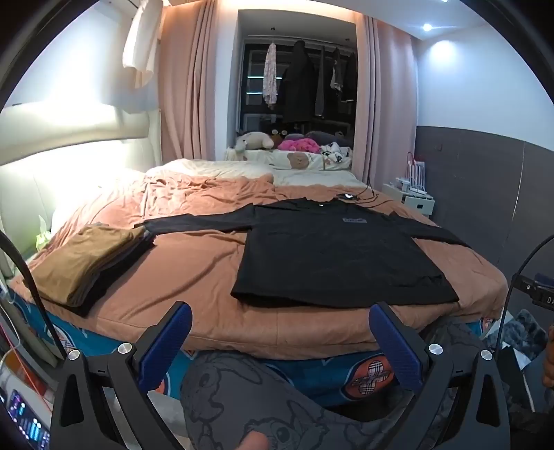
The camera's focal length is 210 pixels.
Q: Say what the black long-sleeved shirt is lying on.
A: The bedcover on the bed
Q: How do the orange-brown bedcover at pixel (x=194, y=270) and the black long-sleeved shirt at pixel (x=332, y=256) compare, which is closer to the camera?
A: Comparing the orange-brown bedcover at pixel (x=194, y=270) and the black long-sleeved shirt at pixel (x=332, y=256), the smaller distance from the camera belongs to the orange-brown bedcover.
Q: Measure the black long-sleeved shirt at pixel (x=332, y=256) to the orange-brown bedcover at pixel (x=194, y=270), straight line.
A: As the crow flies, the black long-sleeved shirt at pixel (x=332, y=256) to the orange-brown bedcover at pixel (x=194, y=270) is 34.3 centimetres.
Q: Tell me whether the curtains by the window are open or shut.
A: Open
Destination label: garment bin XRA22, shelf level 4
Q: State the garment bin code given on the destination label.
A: The garment bin code is XRA22.
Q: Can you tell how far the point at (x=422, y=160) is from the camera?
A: Measured from the camera, the point at (x=422, y=160) is 171.3 centimetres away.
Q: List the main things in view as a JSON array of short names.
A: ["bed", "orange-brown bedcover", "black long-sleeved shirt", "folded brown and black clothing", "pink curtains", "hanging clothes", "padded headboard", "window", "blue gripper fingers"]
